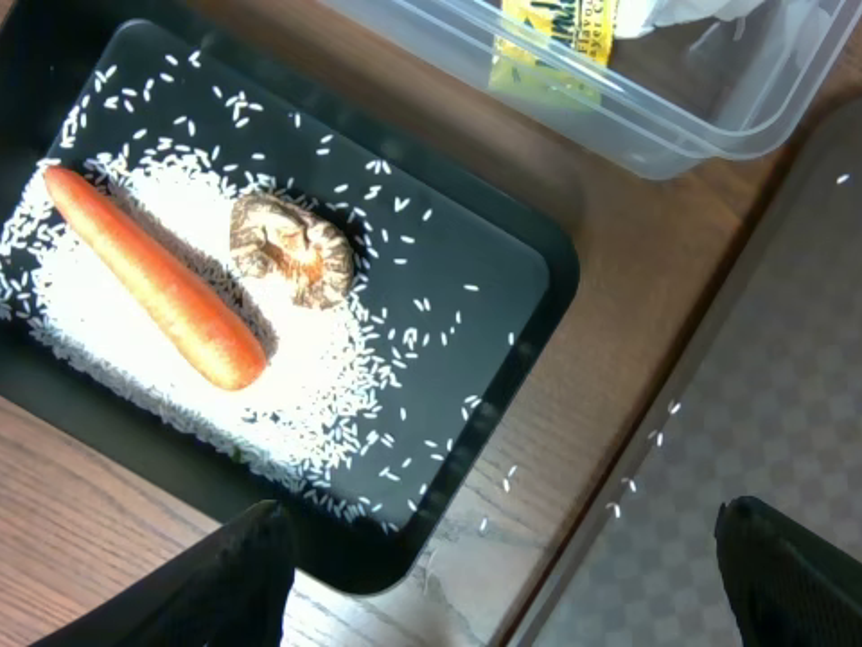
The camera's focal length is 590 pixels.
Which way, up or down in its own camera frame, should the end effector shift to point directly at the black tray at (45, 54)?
up

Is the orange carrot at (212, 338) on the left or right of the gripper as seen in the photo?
left

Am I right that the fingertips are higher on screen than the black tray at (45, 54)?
no

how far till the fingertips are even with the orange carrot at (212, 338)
about 16.1 cm

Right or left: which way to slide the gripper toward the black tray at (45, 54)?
left

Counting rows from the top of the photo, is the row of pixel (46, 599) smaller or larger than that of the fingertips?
larger

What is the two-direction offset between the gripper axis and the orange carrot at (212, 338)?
13.2 cm to the left, then 4.9 cm down

